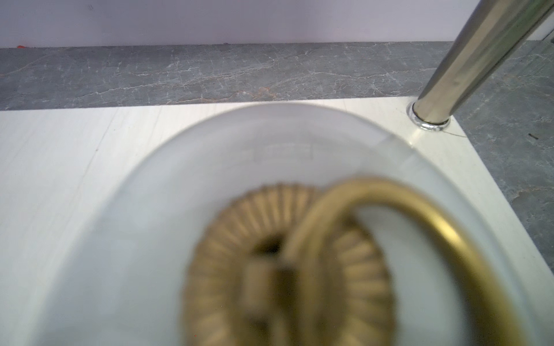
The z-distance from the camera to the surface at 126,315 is 3.6 inches.
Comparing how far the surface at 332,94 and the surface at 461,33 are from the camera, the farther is the surface at 332,94.
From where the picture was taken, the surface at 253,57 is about 11.8 inches away.
